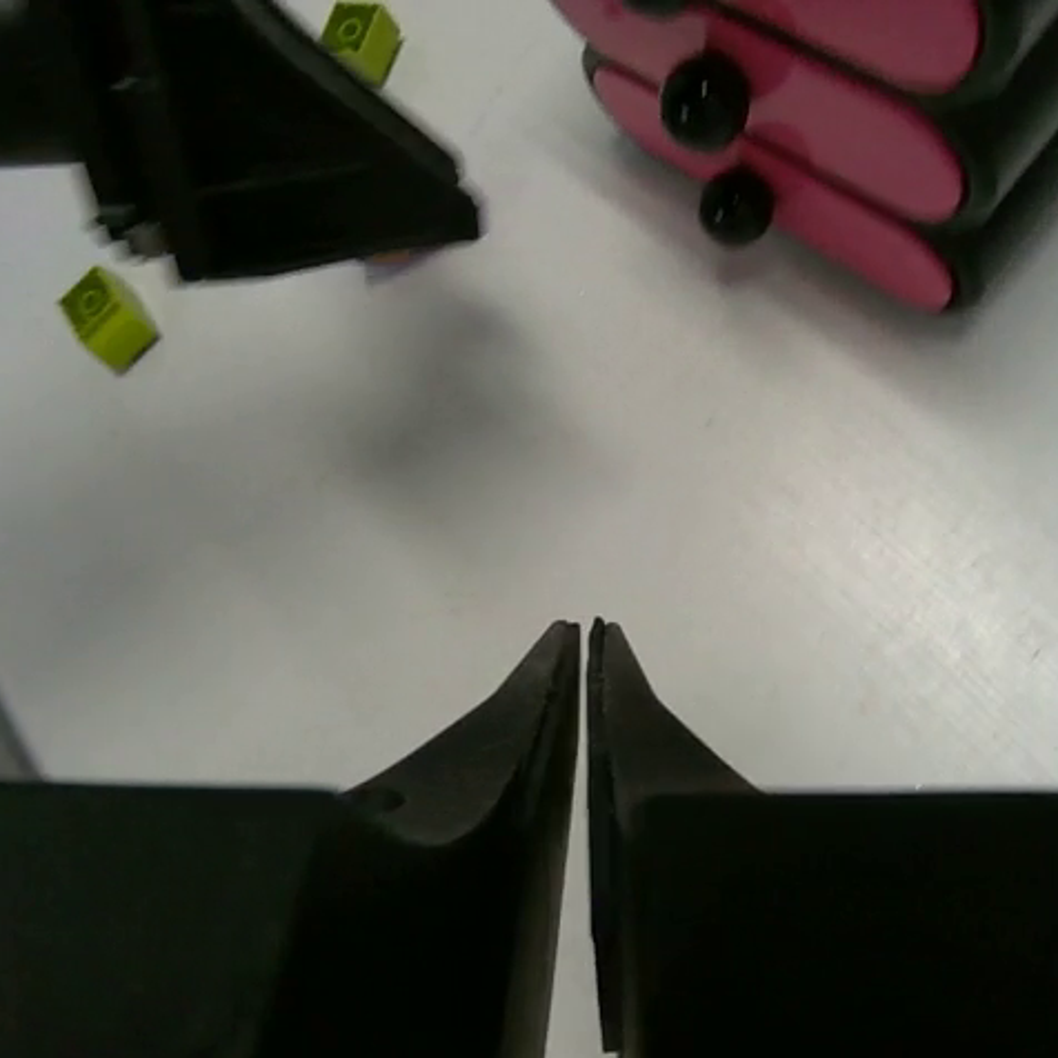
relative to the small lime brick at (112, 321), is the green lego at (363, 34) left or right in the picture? right
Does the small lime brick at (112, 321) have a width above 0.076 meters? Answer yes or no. no
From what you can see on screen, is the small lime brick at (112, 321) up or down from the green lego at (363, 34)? down
